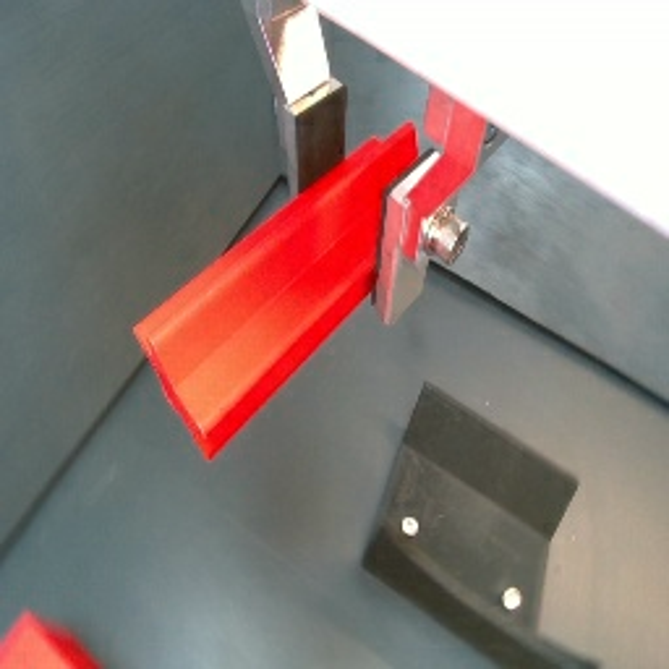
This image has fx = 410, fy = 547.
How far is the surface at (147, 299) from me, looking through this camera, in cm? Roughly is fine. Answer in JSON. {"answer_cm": 33}
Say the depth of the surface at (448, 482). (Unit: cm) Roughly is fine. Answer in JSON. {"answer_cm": 31}
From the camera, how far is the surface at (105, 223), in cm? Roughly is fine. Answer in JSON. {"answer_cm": 31}
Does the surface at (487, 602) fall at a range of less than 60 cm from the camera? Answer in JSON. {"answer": true}
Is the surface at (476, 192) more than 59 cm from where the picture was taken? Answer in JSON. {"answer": false}
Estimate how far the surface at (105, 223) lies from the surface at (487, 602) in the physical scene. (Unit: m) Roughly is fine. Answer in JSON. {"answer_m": 0.34}
